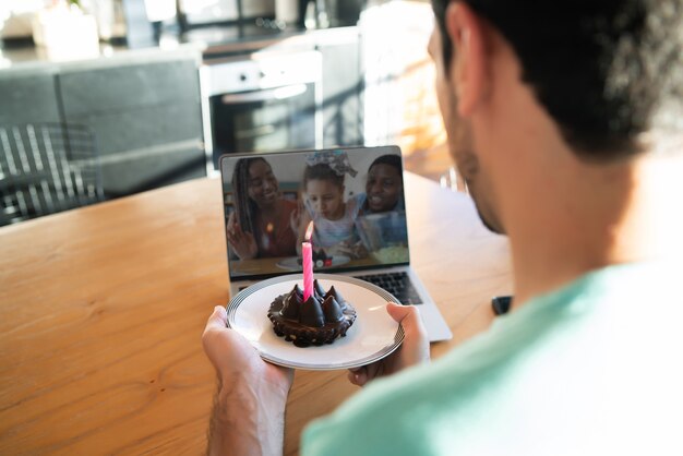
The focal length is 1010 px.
Prompt: What distance is there between the chocolate cake at x=311, y=316 and the laptop keyboard at x=395, y=286? No need to be exact. Reply in plain English.
Response: Straight-line distance, the chocolate cake at x=311, y=316 to the laptop keyboard at x=395, y=286: 253 mm.

Prompt: Distance of the chocolate cake at x=311, y=316 from the lens? No need to be exact. Use a full sentence.
Response: The chocolate cake at x=311, y=316 has a depth from the camera of 1177 mm.

Prompt: which one is more distant the laptop or the spot at pixel x=343, y=347
Use a full sentence.
Response: Of the laptop and the spot at pixel x=343, y=347, the camera is farther from the laptop.

Prompt: If I'm looking through this camera, how far away is the spot at pixel x=538, y=50? No need to be exact. Use a full sentence.
Response: From the look of it, the spot at pixel x=538, y=50 is 803 mm from the camera.

Prompt: Verify: the white plate at x=323, y=357 has smaller depth from the camera than the laptop keyboard. (Y/N)
Response: Y

